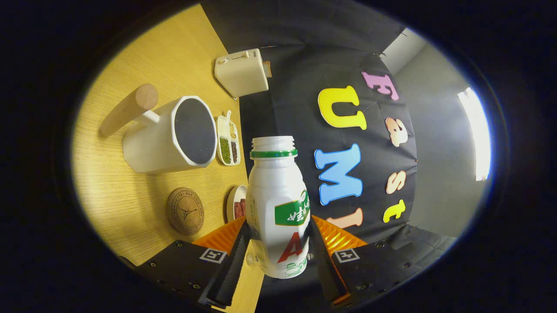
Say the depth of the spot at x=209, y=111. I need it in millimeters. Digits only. 173
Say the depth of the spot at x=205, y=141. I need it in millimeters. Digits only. 171
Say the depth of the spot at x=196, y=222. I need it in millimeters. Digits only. 214
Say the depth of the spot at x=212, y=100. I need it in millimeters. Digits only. 429
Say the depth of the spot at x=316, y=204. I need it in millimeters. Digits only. 816
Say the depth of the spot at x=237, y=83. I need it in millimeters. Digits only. 531
